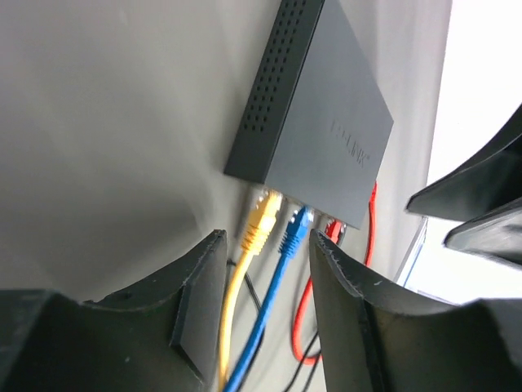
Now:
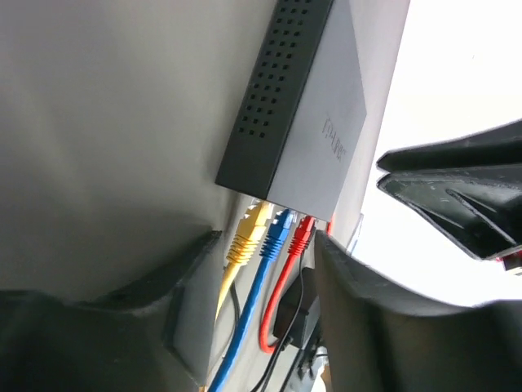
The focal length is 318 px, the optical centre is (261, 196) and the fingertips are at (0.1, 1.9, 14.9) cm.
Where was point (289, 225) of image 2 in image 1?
[306, 224]
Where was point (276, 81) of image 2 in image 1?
[273, 81]
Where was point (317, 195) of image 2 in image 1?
[336, 195]
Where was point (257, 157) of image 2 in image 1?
[257, 149]
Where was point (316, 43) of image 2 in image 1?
[307, 43]
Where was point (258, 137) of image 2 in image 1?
[258, 131]
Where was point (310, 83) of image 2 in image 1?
[304, 79]
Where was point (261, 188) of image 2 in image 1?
[260, 173]
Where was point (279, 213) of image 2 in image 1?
[296, 212]
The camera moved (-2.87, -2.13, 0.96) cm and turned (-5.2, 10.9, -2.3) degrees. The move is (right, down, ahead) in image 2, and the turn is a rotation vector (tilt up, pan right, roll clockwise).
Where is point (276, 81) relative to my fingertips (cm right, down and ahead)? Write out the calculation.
In image 1: (273, 81)
Lens distortion: small
Without the rotation = (273, 81) rotated by (5.2, -10.9, 2.3) degrees = (217, 45)
Disparity in x = 217 - 276 = -59 px
Pixels from centre = 217 - 261 = -44 px
Depth = (focal length * move right - pixels from centre * move ahead) / disparity = (318 * (-2.87) - (-44) * 0.96) / (-59) = (-912.66 - (-42.24)) / (-59) = -870.42 / (-59) = 14.8 cm
Right of the camera = (x - centre x) * depth / focal length = (276 - 261) * 14.8 / 318 = 0.7 cm
Down from the camera = (y - centre y) * depth / focal length = (81 - 196) * 14.8 / 318 = -5.4 cm
From the fingertips = (right, down, depth) - fingertips = (0.7, -5.4, 14.8) - (0.1, 1.9, 14.9) = (0.6, -7.3, -0.1) cm
Would the fingertips close on that exact spot? no
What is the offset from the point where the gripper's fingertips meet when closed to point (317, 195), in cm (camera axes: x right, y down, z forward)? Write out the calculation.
In image 1: (336, 195)
Lens distortion: small
Without the rotation = (336, 195) rotated by (5.2, -10.9, 2.3) degrees = (275, 168)
Disparity in x = 275 - 317 = -42 px
Pixels from centre = 275 - 261 = 14 px
Depth = (focal length * move right - pixels from centre * move ahead) / disparity = (318 * (-2.87) - 14 * 0.96) / (-42) = (-912.66 - 13.44) / (-42) = -926.1 / (-42) = 22.1 cm
Right of the camera = (x - centre x) * depth / focal length = (317 - 261) * 22.1 / 318 = 3.9 cm
Down from the camera = (y - centre y) * depth / focal length = (195 - 196) * 22.1 / 318 = -0.1 cm
From the fingertips = (right, down, depth) - fingertips = (3.9, -0.1, 22.1) - (0.1, 1.9, 14.9) = (3.8, -2.0, 7.2) cm
Would the fingertips close on that exact spot? no
